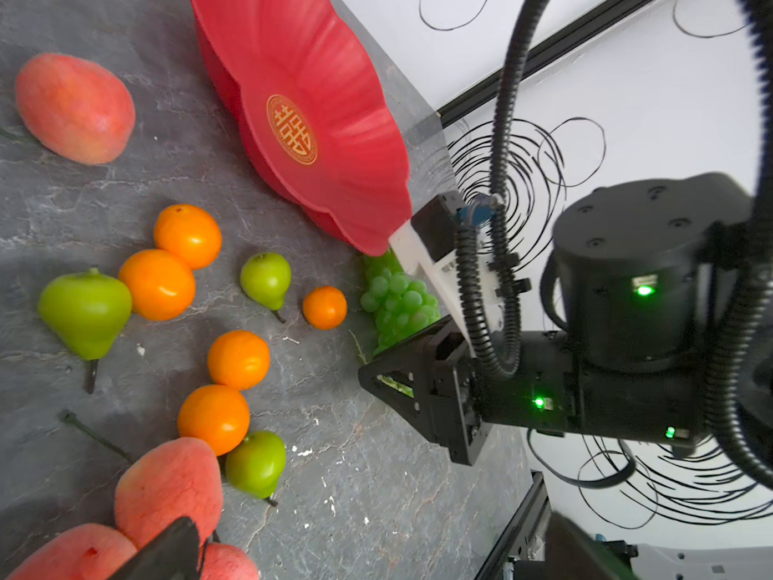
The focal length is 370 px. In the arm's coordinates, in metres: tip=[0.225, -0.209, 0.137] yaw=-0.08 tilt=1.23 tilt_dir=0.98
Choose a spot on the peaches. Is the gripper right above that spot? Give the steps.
Peaches: pixel (167, 489)
Spot straight below the gripper: (123, 538)
Offset right in the picture ≈ -0.006 m, after correcting for the viewing angle (in raw pixels, the point is right of the landing spot)
Offset up in the picture ≈ 0.015 m
Picture right, in the arm's axes = (cos(yaw), sin(yaw)) = (cos(-0.08), sin(-0.08)) = (0.997, -0.080)
Picture up, in the arm's axes = (-sin(yaw), cos(yaw)) = (0.080, 0.997)
Move = offset right × picture right + offset up × picture up = -0.006 × (0.997, -0.080) + 0.015 × (0.080, 0.997) = (-0.005, 0.015) m
New position = tip + move = (0.225, -0.209) + (-0.005, 0.015) = (0.220, -0.194) m
Distance to move = √((-0.005)² + 0.015²) = 0.016 m
Lined up (within 0.02 m)? 0.016 < 0.02, so yes
